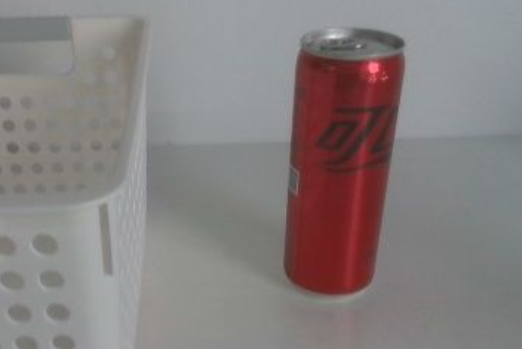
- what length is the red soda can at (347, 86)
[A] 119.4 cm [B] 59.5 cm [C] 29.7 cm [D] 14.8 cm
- [D]
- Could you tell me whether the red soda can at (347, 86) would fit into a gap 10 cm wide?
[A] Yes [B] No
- [A]
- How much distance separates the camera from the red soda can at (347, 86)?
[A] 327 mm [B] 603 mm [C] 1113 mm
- [A]
